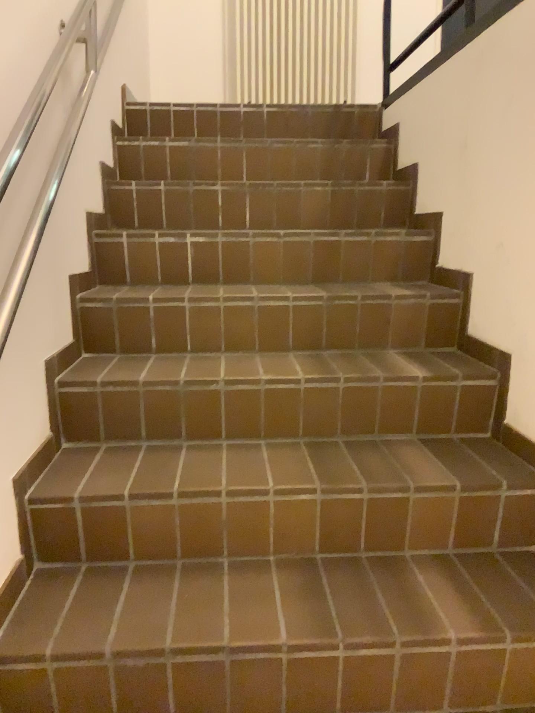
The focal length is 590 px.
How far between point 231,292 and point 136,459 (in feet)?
1.96

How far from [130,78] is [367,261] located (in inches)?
70.7

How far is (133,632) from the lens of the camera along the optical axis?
43.1 inches

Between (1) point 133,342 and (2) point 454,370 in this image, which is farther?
(1) point 133,342

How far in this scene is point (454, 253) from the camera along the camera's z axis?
6.23 ft

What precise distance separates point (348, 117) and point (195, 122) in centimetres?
73

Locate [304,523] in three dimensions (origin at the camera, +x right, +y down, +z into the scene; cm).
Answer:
(8, 39, 134)

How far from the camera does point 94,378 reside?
1554 millimetres

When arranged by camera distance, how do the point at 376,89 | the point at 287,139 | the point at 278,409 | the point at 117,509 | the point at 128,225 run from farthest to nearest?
1. the point at 376,89
2. the point at 287,139
3. the point at 128,225
4. the point at 278,409
5. the point at 117,509

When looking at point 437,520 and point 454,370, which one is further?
point 454,370

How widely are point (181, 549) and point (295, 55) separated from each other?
329 centimetres

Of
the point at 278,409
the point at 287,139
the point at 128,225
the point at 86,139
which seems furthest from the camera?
the point at 287,139

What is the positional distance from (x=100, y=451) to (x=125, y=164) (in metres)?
1.39

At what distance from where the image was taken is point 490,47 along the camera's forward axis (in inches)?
64.1

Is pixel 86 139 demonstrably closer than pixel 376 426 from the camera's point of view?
No

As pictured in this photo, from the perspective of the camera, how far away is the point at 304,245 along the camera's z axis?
6.68ft

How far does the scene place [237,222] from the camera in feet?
7.16

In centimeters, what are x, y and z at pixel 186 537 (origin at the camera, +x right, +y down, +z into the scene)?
(-18, 43, 134)

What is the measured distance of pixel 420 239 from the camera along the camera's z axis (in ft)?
6.70

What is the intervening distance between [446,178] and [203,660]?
5.23 feet

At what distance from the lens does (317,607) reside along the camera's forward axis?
1173 millimetres

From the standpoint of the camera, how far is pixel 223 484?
134 centimetres

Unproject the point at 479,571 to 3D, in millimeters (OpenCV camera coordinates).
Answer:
(464, 485, 1294)
